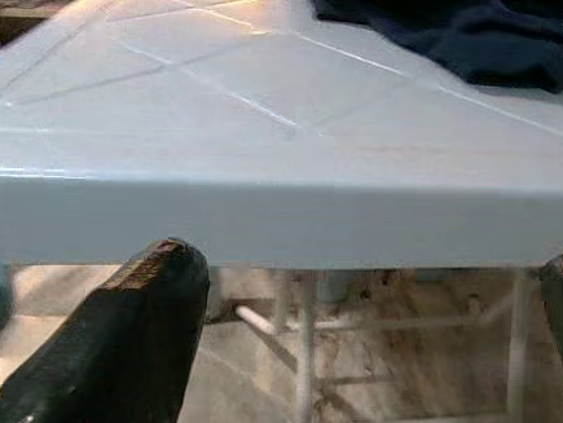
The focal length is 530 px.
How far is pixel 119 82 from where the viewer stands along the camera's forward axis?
279 millimetres

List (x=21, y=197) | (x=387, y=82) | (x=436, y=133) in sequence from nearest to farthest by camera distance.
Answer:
1. (x=21, y=197)
2. (x=436, y=133)
3. (x=387, y=82)

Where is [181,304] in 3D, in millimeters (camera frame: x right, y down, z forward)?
(-16, 15, 88)

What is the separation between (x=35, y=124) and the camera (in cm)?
22.9

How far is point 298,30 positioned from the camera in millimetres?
381

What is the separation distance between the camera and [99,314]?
7.1 centimetres

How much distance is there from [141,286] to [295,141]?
0.156 meters

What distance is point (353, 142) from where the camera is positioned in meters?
0.228

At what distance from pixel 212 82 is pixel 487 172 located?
5.99 inches

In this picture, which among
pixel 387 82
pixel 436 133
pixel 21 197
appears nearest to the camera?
pixel 21 197

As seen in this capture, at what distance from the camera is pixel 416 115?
0.840 ft

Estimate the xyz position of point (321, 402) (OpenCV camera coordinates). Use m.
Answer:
(0.071, 0.343, 0.927)

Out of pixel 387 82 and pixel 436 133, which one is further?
pixel 387 82

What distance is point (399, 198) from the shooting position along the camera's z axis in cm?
19.8

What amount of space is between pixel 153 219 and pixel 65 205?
0.102ft

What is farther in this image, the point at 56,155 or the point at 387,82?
the point at 387,82

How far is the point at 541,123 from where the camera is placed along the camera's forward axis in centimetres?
25.2

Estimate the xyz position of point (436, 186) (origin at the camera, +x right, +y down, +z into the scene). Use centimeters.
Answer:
(5.9, -0.9, 19.8)

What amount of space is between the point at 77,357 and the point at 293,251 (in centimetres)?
14.9

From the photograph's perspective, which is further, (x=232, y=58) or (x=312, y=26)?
(x=312, y=26)

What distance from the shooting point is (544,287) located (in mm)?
98

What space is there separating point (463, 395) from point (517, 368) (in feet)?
0.693

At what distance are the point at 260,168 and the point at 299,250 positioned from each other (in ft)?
0.116
